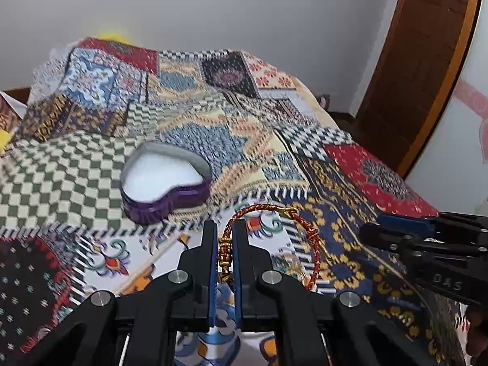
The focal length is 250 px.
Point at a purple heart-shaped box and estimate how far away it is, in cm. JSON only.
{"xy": [145, 214], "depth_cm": 23.6}
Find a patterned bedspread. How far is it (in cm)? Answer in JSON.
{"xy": [102, 85], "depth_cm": 47.9}
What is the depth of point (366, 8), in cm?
149.2
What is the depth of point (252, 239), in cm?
20.5
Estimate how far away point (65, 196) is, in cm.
23.0
